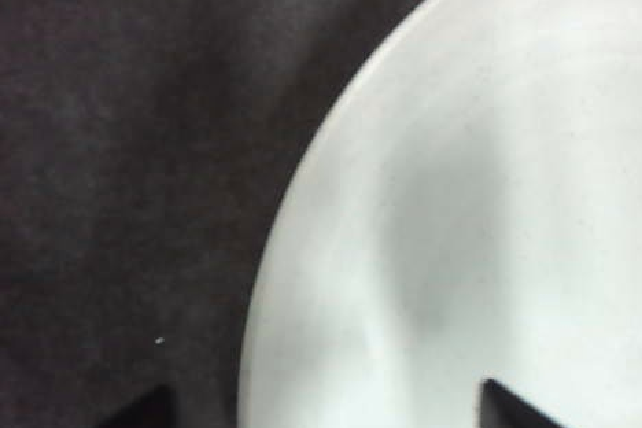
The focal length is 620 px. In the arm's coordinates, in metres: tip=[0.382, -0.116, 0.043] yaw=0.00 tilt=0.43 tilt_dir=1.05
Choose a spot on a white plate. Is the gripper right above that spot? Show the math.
White plate: pixel (520, 205)
Going straight down, the gripper lands at: (328, 395)
Offset right in the image ≈ 0.048 m
Offset up in the image ≈ 0.040 m
Image right, in the arm's axes = (cos(yaw), sin(yaw)) = (cos(0.00), sin(0.00)) = (1.000, 0.000)
Image up, in the arm's axes = (-sin(yaw), cos(yaw)) = (0.000, 1.000)
Move = offset right * image right + offset up * image up = 0.048 * (1.000, 0.000) + 0.040 * (0.000, 1.000) = (0.048, 0.040) m
New position = tip + move = (0.382, -0.116) + (0.048, 0.040) = (0.430, -0.076) m
Distance to move = sqrt(0.048^2 + 0.040^2) = 0.062 m
Lined up (within 0.02 m)? 0.062 >= 0.02, so no
